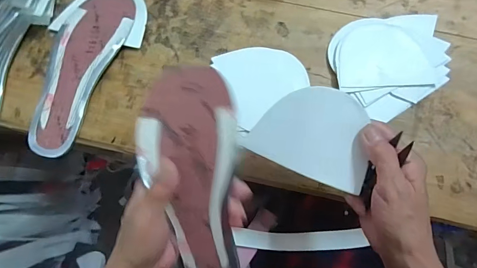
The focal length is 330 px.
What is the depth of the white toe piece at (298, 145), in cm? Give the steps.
Opposite edges: (242, 137), (361, 186)
True size ≈ 12.5 cm
Size in the image = √((361 − 242)² + (186 − 137)²) = 129 px
Distance from the camera = focal length × true size ÷ size in the image = 330 × 12.5 ÷ 129 = 32.0 cm
